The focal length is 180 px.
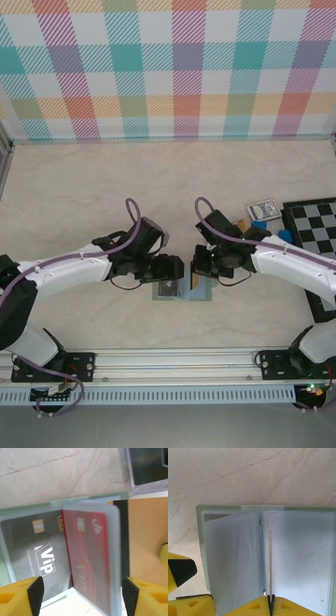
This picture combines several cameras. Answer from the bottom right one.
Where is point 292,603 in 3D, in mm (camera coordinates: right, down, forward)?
(18, 32, 78)

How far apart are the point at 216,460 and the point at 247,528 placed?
0.071 meters

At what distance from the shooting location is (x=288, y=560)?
15.9cm

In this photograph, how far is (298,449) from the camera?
13.6 centimetres

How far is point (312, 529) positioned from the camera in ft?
0.468

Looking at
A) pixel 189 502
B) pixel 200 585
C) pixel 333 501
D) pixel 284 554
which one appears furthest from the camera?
pixel 200 585

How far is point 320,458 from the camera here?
129 mm

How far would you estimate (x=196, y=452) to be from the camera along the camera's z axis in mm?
185

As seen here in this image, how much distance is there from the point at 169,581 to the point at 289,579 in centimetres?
10.6

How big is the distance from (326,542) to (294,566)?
0.036m

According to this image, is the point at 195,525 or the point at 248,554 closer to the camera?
the point at 248,554

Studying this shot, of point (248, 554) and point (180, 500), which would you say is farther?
point (180, 500)

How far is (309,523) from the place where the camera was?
143mm

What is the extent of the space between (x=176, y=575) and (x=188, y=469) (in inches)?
4.34

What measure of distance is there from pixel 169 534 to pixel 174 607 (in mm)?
159

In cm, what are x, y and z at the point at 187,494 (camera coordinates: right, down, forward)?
(-7.1, -4.1, 20.4)

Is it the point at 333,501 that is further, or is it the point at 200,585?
the point at 200,585

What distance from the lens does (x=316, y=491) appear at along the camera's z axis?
0.136 metres

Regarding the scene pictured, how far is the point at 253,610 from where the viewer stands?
0.074 m

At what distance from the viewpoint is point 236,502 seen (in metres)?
0.175

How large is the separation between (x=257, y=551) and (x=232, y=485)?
6.6cm

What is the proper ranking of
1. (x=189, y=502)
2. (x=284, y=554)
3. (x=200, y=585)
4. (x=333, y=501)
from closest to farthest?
1. (x=333, y=501)
2. (x=284, y=554)
3. (x=189, y=502)
4. (x=200, y=585)

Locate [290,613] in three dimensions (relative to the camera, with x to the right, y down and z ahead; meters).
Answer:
(0.016, 0.033, 0.069)
